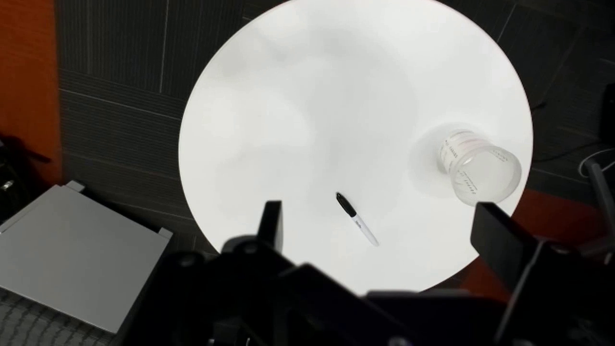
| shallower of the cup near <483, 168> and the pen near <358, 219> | cup |
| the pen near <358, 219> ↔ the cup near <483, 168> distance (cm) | 23.4 |
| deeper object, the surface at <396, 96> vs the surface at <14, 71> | surface at <14, 71> |
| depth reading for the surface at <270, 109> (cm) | 56.5 |
